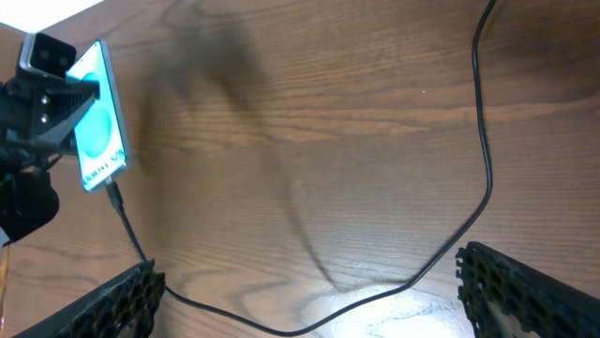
gripper to the phone near (x=100, y=132): go left or go right? Answer in JSON.
Answer:
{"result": "left"}
if the hand moves 9.4 centimeters straight ahead, does it still fall short of the phone near (x=100, y=132)
Answer in JSON.
Answer:
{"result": true}
